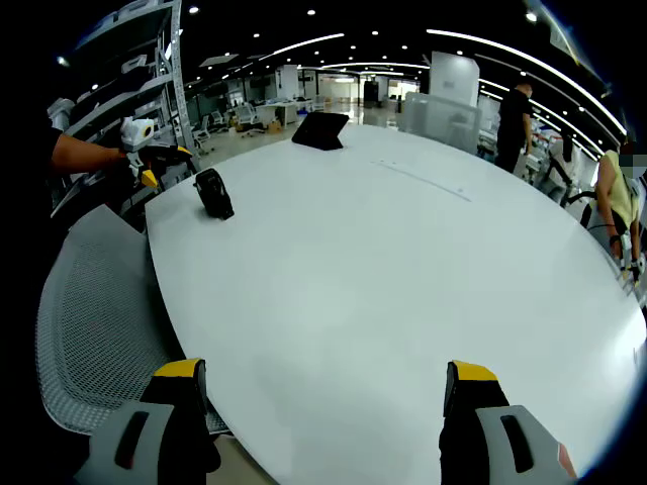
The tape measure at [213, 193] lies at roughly 13.8 inches from the camera.
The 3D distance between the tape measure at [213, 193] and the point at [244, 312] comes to 9.8 inches.
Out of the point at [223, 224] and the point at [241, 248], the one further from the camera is the point at [223, 224].
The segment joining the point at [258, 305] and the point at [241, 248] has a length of 4.4 inches.
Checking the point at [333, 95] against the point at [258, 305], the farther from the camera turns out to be the point at [333, 95].
